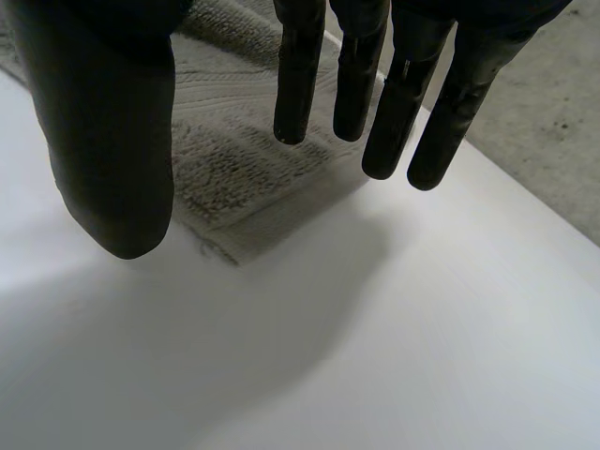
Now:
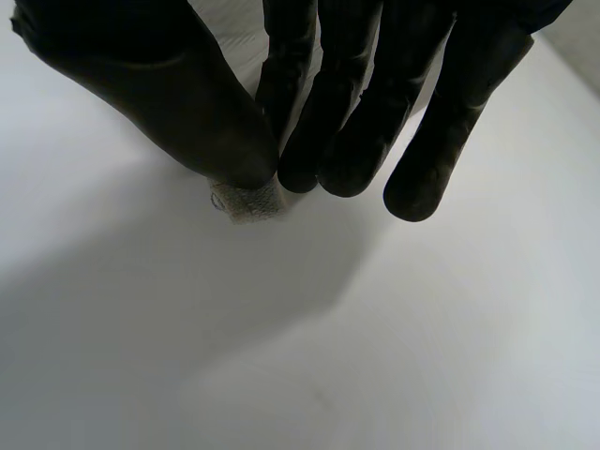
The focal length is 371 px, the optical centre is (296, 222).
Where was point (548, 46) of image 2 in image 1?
[562, 219]
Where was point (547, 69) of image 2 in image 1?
[582, 259]
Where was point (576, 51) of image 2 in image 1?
[599, 225]
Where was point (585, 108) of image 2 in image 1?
out of view
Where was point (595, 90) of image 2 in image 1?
out of view
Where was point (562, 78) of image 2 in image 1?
out of view
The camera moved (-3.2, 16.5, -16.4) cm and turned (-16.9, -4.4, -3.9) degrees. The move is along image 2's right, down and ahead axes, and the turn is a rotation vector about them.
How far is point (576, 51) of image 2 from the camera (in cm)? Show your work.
Same point in image 1: (599, 225)
Lens distortion: small
Corrected for the turn = (599, 225) rotated by (16.9, 4.4, 3.9) degrees = (665, 133)
Parallax in x = 665 − 576 = 89 px
Pixels from centre = 665 − 296 = 369 px
Depth = (focal length × move right − pixels from centre × move ahead) ÷ parallax = (371 × (-3.2) − 369 × (-16.4)) ÷ 89 = (-1187.2 − (-6051.6)) ÷ 89 = 4864.4 ÷ 89 = 54.7 cm
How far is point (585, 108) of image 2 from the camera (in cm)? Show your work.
Same point in image 1: out of view, so can't triangulate
Depth by eye ≈ 48.5 cm
